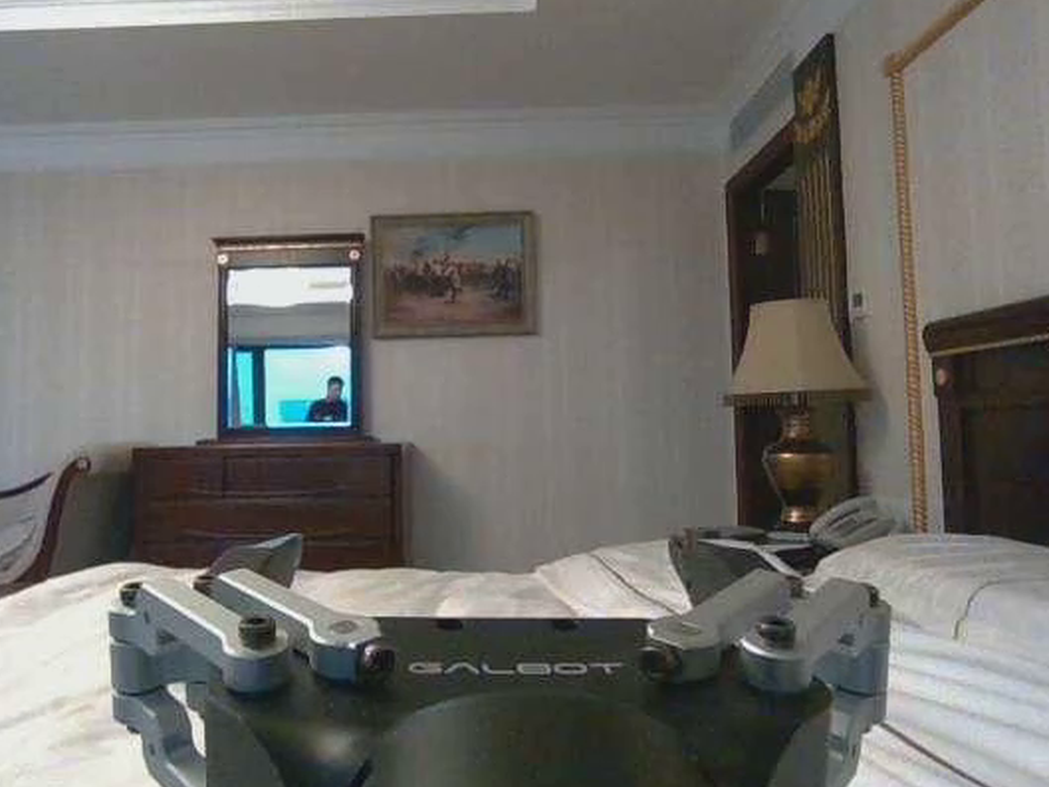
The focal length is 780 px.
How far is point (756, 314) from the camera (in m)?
2.481
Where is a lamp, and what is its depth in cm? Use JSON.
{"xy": [792, 365], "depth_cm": 230.3}
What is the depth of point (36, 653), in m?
1.138
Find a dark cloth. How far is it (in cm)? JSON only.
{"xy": [326, 411], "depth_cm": 373.8}
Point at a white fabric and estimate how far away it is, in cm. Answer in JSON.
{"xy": [978, 589], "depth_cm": 125.9}
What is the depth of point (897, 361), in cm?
224.3
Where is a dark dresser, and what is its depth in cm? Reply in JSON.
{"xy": [211, 496], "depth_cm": 326.9}
